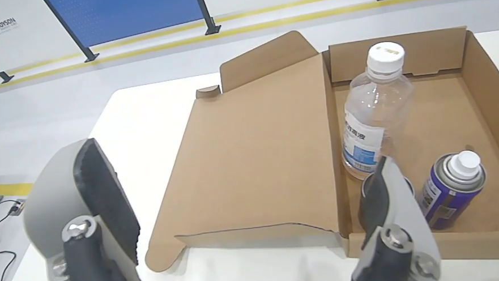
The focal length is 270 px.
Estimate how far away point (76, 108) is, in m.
2.281
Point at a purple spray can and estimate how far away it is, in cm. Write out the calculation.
Pixel: (449, 188)
Opposite edges: (429, 170), (468, 203)
Span in the image = √((468 - 429)² + (203 - 170)²) = 51 px
Actual span ≈ 4.5 cm
Depth = focal length · actual span / span in the image = 270 · 4.5 / 51 = 23.8 cm
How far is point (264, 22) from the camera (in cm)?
226.5
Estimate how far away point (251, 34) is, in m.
2.212
